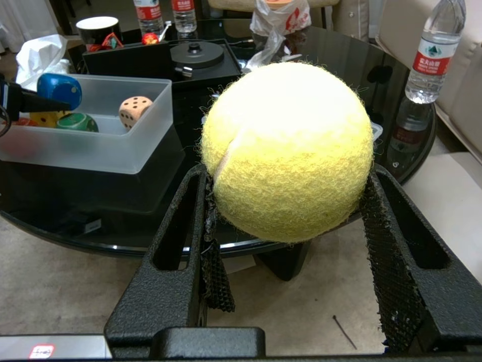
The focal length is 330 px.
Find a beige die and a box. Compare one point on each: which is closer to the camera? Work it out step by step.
Beige die: at (134, 106), depth ≈ 54.2 cm
Box: at (114, 150), depth ≈ 45.5 cm
Depths: 45.5 < 54.2
Closer: box
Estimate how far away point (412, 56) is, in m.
1.270
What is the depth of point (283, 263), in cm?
75.3
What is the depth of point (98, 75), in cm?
63.6
